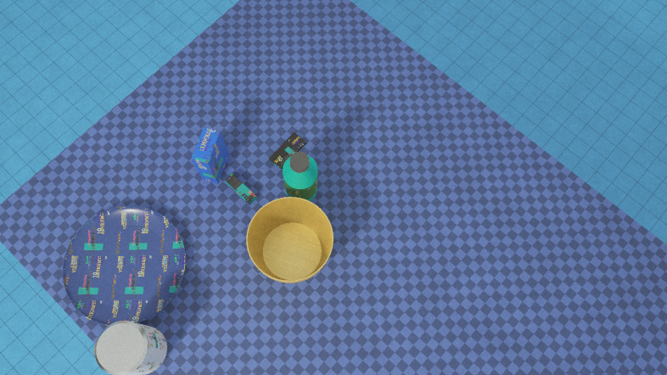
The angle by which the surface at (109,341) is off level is 0°.
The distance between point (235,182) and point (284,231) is 4.7 inches.
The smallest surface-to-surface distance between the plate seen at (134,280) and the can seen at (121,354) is 0.2 inches.
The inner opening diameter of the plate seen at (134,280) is 7.7 inches.
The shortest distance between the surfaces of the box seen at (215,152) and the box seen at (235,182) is 0.5 inches.
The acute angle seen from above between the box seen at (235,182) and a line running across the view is 42°.
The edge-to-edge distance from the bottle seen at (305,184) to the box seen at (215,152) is 4.5 inches.
